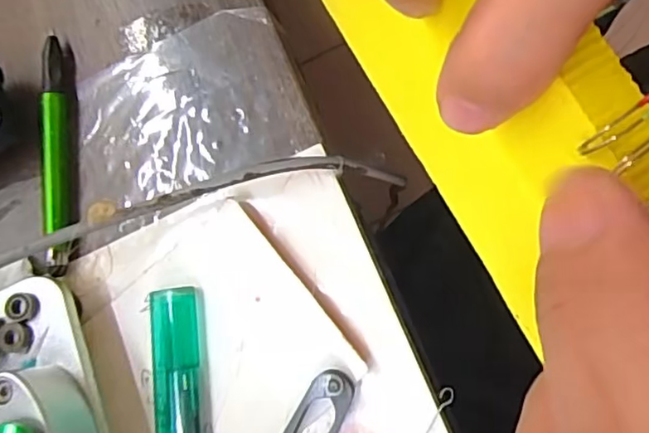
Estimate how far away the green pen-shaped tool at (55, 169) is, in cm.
27.5
